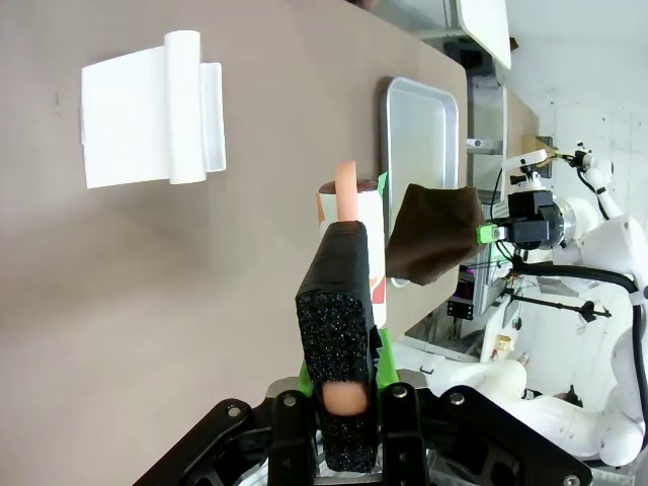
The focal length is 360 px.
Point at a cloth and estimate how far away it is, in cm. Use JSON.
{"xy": [432, 238], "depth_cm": 44.7}
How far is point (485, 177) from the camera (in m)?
2.954
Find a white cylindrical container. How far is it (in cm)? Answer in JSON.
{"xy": [370, 201], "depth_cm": 18.6}
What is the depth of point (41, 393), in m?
0.233
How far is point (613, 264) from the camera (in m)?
0.442
